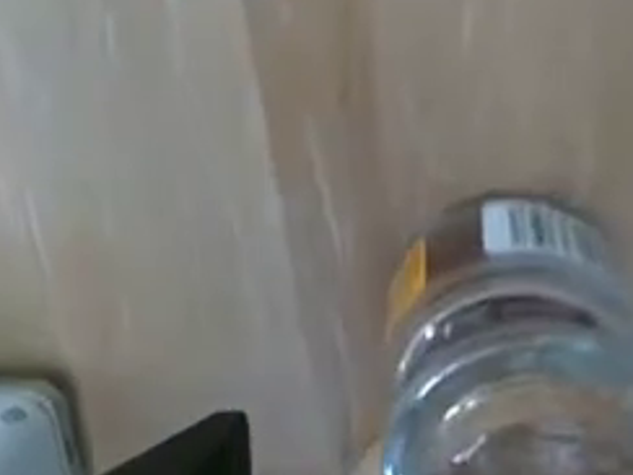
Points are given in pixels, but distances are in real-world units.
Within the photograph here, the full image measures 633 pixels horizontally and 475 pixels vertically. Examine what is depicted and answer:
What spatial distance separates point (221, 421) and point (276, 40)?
0.217 ft

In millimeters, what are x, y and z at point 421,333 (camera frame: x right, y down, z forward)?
(15, 14, 121)

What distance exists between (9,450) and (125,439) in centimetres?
3.2

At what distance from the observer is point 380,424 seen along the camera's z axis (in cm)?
16.6

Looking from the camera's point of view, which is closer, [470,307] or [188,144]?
[470,307]

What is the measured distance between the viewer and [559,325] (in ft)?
0.350

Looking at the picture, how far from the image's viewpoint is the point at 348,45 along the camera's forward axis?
13.7 centimetres

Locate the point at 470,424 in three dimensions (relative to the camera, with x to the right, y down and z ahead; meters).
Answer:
(0.019, 0.023, 0.103)

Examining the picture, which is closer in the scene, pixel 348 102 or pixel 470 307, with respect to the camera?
pixel 470 307

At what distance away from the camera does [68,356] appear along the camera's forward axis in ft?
0.551

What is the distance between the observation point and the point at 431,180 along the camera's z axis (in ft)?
0.473

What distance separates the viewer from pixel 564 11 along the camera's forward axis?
5.13 inches

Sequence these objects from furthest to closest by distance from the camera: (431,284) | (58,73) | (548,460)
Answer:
(58,73) > (431,284) > (548,460)

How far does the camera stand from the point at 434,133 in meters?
0.141

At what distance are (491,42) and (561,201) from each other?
0.030 meters

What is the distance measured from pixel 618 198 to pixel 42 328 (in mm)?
110

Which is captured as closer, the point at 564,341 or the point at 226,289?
the point at 564,341

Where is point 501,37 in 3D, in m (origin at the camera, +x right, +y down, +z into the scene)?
(0.030, -0.031, 0.133)

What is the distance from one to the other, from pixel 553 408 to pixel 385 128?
6.0 cm

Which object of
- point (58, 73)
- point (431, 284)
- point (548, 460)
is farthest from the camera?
point (58, 73)

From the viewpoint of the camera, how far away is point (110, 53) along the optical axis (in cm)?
14.2

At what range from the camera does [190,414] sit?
170mm
